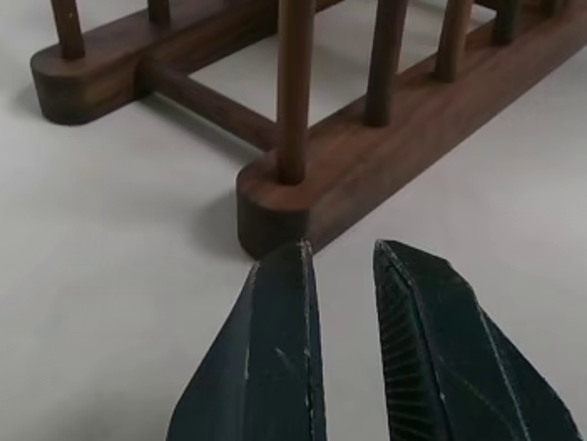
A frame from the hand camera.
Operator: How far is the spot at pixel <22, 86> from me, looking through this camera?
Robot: The estimated depth of the spot at pixel <22, 86> from the camera is 238 mm.
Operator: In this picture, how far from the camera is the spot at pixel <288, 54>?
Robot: The spot at pixel <288, 54> is at a depth of 151 mm.
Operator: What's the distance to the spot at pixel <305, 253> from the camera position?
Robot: Seen from the camera, the spot at pixel <305, 253> lies at a depth of 93 mm.
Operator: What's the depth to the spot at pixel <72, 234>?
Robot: The camera sees the spot at pixel <72, 234> at a depth of 181 mm.
